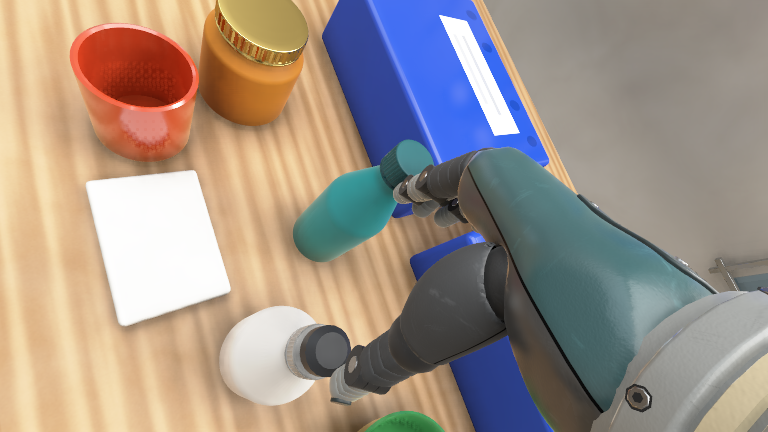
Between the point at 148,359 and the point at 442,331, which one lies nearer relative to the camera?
the point at 442,331

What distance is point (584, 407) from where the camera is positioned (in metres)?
0.064

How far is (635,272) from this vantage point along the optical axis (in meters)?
0.069

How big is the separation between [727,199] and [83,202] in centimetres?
177.6

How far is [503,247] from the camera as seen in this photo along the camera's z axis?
0.099 m

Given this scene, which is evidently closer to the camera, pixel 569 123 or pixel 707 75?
pixel 707 75

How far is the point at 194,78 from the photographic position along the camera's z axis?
0.871 feet

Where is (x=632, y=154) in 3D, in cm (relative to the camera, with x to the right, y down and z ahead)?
(104.9, -26.0, 143.1)

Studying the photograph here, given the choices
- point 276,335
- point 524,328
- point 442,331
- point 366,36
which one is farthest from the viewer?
point 366,36

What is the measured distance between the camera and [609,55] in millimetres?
1424

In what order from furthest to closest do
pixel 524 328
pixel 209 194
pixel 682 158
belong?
pixel 682 158 > pixel 209 194 > pixel 524 328

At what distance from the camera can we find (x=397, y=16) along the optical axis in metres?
0.395

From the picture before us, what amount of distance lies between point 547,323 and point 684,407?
2.5 cm

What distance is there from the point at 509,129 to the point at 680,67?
132.3 cm

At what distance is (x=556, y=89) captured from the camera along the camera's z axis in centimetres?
161.4

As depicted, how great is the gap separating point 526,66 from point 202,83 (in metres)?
1.749

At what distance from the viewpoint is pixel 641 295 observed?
66 millimetres

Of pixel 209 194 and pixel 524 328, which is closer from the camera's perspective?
pixel 524 328

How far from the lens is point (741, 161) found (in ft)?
3.896

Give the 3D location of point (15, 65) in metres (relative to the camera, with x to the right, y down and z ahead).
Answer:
(-0.304, -0.124, 0.280)

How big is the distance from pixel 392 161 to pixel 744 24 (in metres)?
1.601

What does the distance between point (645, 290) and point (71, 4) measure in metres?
0.477

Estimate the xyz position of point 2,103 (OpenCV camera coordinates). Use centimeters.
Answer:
(-30.0, -8.9, 26.7)
